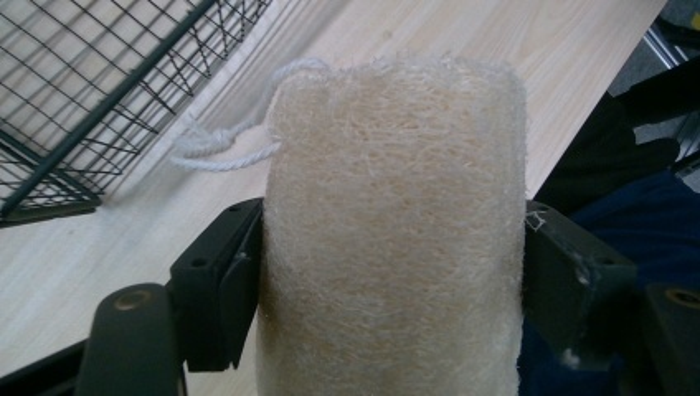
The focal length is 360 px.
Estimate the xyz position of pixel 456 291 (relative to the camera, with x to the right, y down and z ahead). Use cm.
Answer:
(2.1, 1.8, 7.1)

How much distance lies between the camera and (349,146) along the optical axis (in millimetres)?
70

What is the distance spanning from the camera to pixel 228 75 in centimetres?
19.7

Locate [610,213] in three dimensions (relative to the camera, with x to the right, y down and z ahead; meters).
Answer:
(0.233, 0.014, 0.320)

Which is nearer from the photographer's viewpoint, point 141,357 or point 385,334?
point 141,357

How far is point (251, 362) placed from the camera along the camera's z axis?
207mm

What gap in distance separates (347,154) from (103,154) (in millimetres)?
166

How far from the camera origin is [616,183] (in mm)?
323

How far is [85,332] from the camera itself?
7.21 inches

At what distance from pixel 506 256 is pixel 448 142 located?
0.029 m

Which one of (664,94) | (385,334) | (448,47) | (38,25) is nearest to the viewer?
(385,334)

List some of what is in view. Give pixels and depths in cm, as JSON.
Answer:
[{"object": "pale beige loofah sponge", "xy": [393, 240], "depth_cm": 7.0}]

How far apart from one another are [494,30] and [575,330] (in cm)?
22.9

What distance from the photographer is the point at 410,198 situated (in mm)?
69

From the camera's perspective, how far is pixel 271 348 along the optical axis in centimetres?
8.2

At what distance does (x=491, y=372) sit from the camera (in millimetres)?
76

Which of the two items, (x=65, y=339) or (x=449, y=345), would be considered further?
(x=65, y=339)
